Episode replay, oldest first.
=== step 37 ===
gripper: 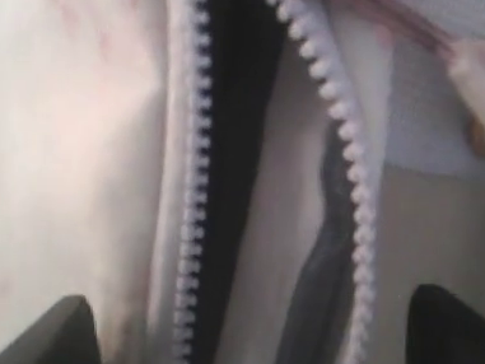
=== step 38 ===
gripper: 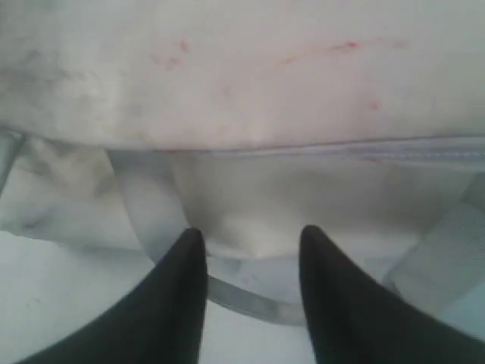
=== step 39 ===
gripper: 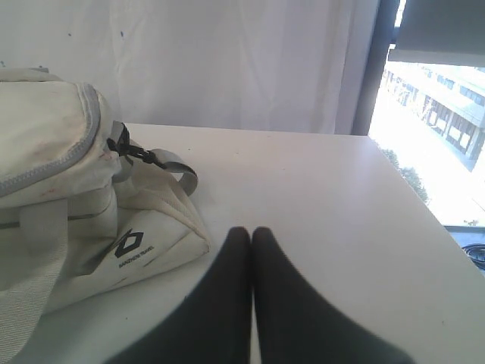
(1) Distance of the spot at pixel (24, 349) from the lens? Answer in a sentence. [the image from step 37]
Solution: The range from the camera to the spot at pixel (24, 349) is 9.6 cm.
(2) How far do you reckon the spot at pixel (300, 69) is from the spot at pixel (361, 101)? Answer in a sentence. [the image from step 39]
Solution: A string stretched from the spot at pixel (300, 69) to the spot at pixel (361, 101) would measure 32.7 cm.
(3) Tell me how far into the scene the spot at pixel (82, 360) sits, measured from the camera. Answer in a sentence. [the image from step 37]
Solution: Measured from the camera, the spot at pixel (82, 360) is 10.1 cm away.
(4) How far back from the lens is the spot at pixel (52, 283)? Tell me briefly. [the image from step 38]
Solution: The depth of the spot at pixel (52, 283) is 33.8 cm.
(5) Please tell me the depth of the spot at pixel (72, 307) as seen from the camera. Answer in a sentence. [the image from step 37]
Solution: Measured from the camera, the spot at pixel (72, 307) is 11.0 cm away.
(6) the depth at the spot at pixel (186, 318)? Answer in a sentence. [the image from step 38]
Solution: The camera is separated from the spot at pixel (186, 318) by 9.1 cm.
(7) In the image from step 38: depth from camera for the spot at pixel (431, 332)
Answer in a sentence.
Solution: In camera coordinates, the spot at pixel (431, 332) has a depth of 6.3 cm.
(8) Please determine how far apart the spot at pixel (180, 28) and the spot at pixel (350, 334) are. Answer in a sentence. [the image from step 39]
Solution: The direct distance between the spot at pixel (180, 28) and the spot at pixel (350, 334) works out to 73.2 cm.
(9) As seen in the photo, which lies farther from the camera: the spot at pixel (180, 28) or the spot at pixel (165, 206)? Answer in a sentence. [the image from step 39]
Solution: Of the spot at pixel (180, 28) and the spot at pixel (165, 206), the one farther from the camera is the spot at pixel (180, 28).
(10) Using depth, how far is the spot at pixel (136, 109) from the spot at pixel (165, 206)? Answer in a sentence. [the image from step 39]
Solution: distance from the spot at pixel (136, 109) to the spot at pixel (165, 206) is roughly 43.2 cm
